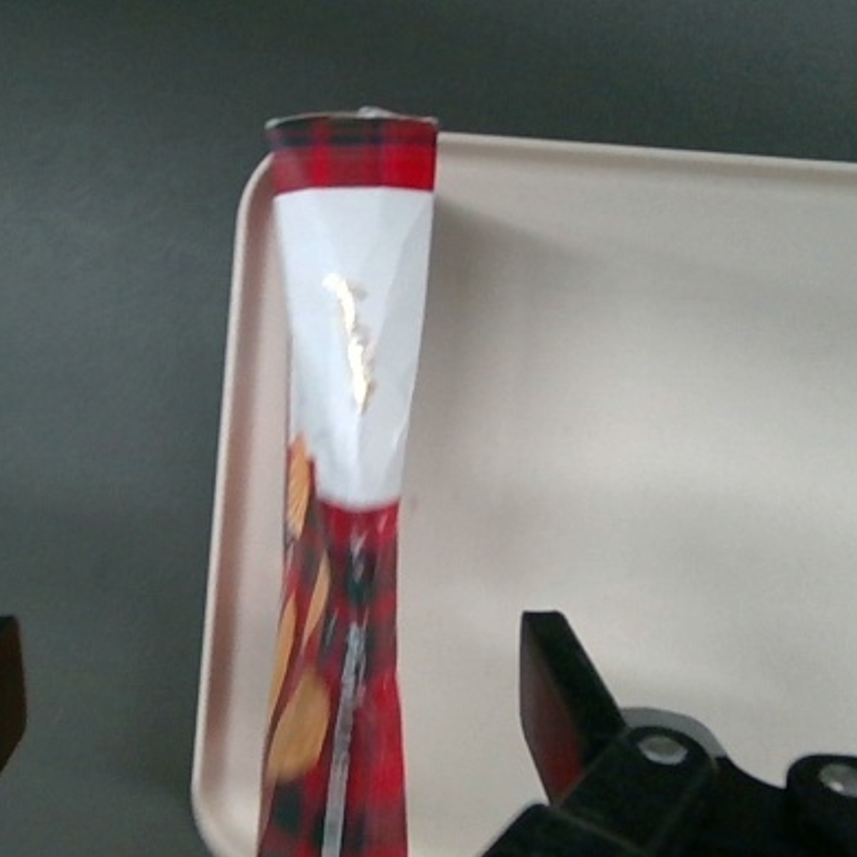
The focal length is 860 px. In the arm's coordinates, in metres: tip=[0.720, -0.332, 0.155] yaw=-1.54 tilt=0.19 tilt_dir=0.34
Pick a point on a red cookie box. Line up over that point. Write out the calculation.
Red cookie box: at (344, 536)
Where the gripper would land: (287, 565)
Error right in the image ≈ 0.014 m
Error up in the image ≈ 0.010 m
Image right, in the arm's axes = (cos(yaw), sin(yaw)) = (cos(-1.54), sin(-1.54)) = (0.031, -1.000)
Image up, in the arm's axes = (-sin(yaw), cos(yaw)) = (1.000, 0.031)
Move = error right × image right + error up × image up = 0.014 × (0.031, -1.000) + 0.010 × (1.000, 0.031) = (0.010, -0.014) m
Target = tip + move = (0.720, -0.332) + (0.010, -0.014) = (0.730, -0.346) m
Length of the move = √(0.010² + (-0.014)²) = 0.017 m
Lined up before moving (within 0.02 m)? 0.017 < 0.02, so yes
